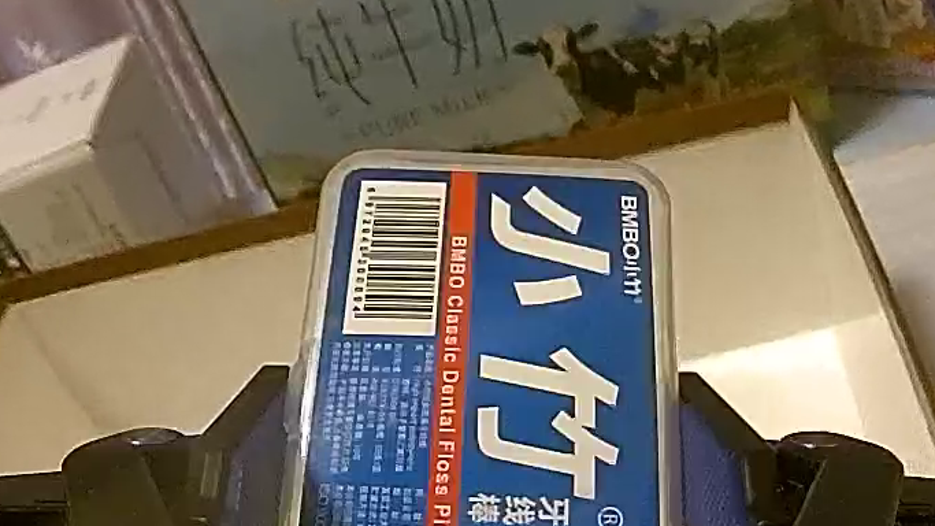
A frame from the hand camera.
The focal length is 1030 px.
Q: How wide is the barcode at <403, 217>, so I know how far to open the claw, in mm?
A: 12 mm
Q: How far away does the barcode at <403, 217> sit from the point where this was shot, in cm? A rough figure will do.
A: 14 cm
